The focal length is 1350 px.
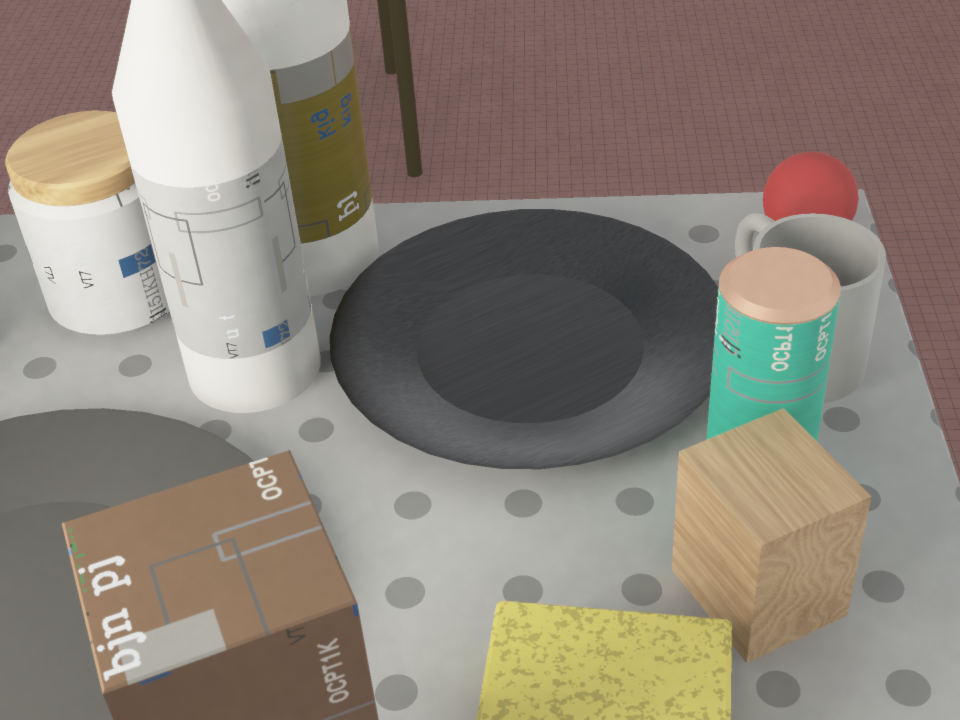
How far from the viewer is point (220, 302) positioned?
0.695 m

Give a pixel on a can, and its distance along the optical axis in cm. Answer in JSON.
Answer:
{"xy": [772, 339], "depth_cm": 58.7}

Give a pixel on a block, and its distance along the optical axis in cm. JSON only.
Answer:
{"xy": [767, 532], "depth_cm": 55.8}

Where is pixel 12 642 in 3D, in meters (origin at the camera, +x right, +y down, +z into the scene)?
(-0.219, 0.132, 0.632)

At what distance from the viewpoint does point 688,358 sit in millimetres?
742

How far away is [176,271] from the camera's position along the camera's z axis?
2.262ft

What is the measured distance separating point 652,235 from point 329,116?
20.9 cm

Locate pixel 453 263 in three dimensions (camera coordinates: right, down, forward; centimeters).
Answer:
(-1.6, -5.9, 82.2)

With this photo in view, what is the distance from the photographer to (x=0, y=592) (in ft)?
2.150

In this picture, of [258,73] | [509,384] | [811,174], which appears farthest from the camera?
[811,174]

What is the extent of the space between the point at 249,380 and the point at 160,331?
10.2 centimetres

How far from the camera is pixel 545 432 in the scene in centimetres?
71.1

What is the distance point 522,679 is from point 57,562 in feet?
0.827

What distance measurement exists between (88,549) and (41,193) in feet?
1.226

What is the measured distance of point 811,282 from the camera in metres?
0.594

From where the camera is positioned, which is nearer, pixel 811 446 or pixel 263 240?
pixel 811 446

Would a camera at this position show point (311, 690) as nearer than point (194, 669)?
No

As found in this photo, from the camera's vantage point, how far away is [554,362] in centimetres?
75.9

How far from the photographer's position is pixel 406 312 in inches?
31.20
